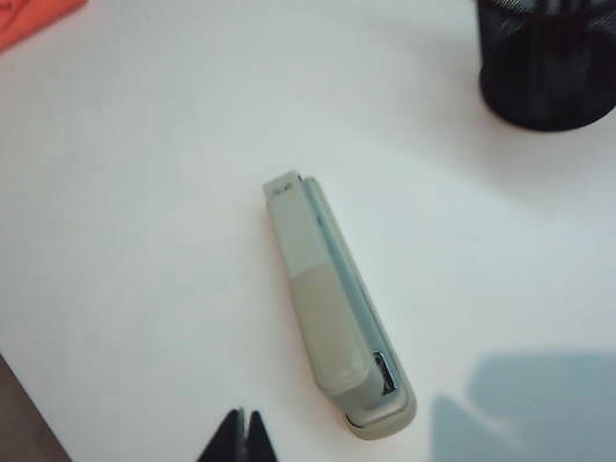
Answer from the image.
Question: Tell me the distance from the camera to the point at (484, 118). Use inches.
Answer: 13.1

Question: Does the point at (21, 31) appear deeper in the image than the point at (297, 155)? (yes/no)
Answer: Yes

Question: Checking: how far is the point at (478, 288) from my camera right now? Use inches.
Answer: 11.5

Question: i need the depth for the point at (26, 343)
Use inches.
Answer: 14.9

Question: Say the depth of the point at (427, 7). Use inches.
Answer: 15.1

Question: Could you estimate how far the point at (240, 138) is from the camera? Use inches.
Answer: 15.4

